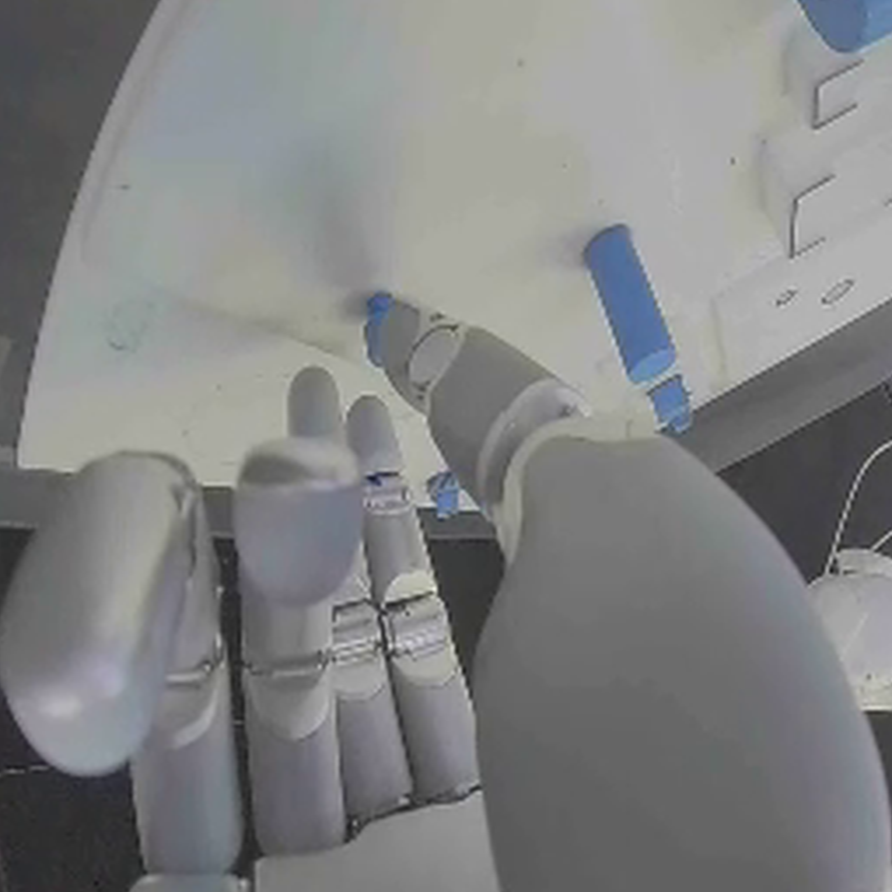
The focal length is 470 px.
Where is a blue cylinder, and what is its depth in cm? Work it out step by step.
Location: (620, 285)
Opposite edges: (602, 230), (656, 375)
Size in pixels = √((656 − 602)² + (375 − 230)²) = 155 px
True size ≈ 4.3 cm
Distance from the camera = focal length × true size ÷ size in pixels = 470 × 4.3 ÷ 155 = 13.0 cm
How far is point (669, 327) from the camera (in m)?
0.23
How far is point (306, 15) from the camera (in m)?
0.07
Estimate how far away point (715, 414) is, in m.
0.41
